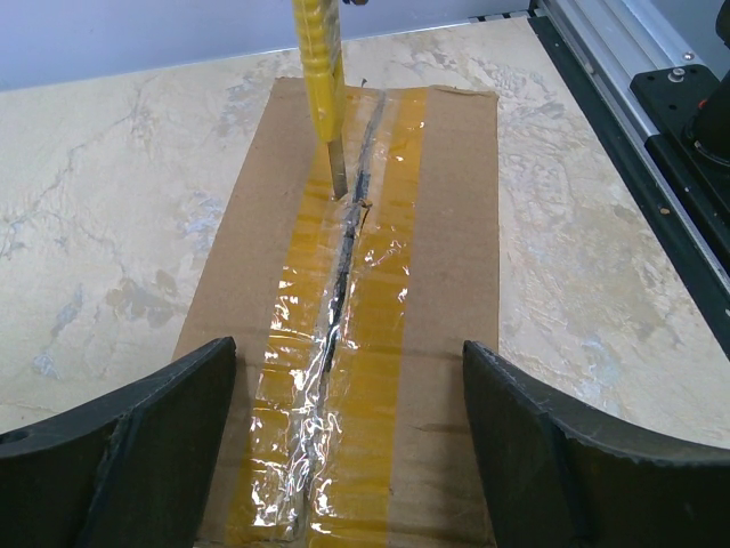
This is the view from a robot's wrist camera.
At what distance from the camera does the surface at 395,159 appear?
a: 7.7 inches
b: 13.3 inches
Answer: a
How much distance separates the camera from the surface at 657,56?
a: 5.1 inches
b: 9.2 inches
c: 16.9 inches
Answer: c
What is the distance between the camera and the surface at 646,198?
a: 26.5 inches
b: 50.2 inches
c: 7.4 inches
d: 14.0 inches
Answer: d
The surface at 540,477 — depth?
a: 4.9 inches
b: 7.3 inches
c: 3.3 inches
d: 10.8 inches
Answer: c
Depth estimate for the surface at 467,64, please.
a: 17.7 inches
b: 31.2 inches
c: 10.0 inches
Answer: a
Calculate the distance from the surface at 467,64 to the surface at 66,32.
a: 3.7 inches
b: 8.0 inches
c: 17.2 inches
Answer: c
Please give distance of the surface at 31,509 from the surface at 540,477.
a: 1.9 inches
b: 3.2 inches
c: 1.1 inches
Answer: b
